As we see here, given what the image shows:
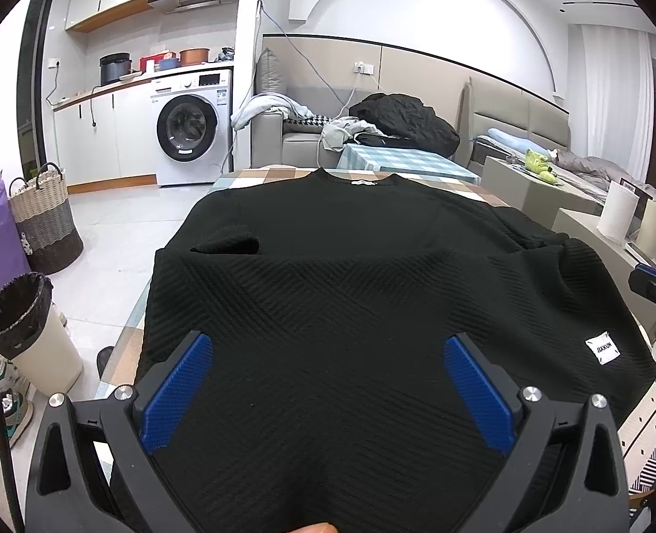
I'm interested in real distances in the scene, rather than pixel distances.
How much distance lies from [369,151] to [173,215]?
1.335 metres

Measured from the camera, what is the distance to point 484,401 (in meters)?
0.084

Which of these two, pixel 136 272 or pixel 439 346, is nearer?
pixel 439 346

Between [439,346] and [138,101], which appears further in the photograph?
[138,101]

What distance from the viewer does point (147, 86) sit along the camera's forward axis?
5.453 ft

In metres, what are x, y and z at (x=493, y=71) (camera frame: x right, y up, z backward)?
(1.906, 2.210, -2.212)

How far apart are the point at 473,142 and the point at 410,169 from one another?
186.3 cm

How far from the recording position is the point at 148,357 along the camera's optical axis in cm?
19.8

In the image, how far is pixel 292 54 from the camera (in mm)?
2013

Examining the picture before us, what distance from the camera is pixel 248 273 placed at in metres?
0.290

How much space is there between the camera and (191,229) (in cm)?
42.9

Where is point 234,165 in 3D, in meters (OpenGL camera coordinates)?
(-0.760, 0.813, -2.082)

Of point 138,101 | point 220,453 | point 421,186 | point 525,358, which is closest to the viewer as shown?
point 220,453

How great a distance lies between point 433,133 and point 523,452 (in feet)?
6.984

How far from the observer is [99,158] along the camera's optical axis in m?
1.906

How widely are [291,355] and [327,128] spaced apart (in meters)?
1.806

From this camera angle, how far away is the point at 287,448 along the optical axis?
17.2cm

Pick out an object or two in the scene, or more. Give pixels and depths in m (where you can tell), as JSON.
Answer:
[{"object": "checked table", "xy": [281, 174], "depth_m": 0.712}, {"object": "lined bin", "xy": [27, 331]}, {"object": "woven basket", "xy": [45, 217]}, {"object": "black ribbed T-shirt", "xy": [335, 285], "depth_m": 0.318}]
